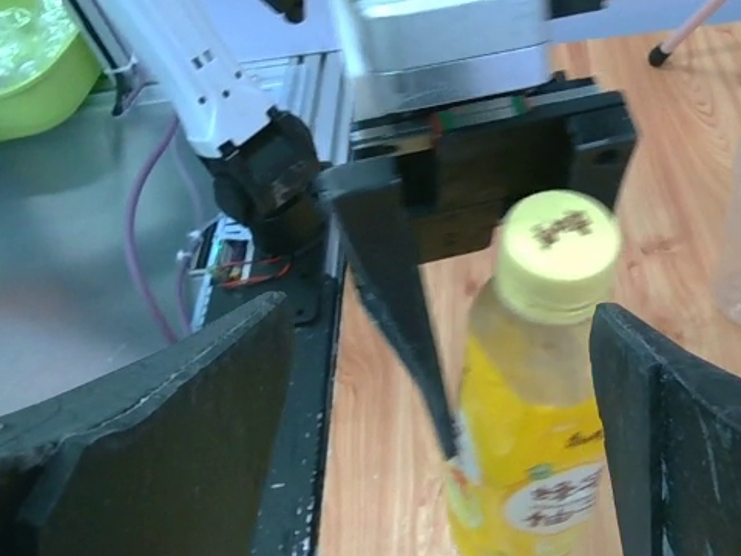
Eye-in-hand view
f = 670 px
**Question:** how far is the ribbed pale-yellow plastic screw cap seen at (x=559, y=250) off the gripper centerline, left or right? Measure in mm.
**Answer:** 29 mm to the right

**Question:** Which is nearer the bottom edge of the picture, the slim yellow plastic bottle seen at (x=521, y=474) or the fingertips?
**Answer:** the slim yellow plastic bottle seen at (x=521, y=474)

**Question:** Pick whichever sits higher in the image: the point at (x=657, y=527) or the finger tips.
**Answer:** the finger tips

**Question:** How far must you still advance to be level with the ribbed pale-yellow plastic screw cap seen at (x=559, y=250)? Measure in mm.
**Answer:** approximately 18 mm

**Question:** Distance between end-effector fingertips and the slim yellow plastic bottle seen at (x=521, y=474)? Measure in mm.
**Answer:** approximately 93 mm

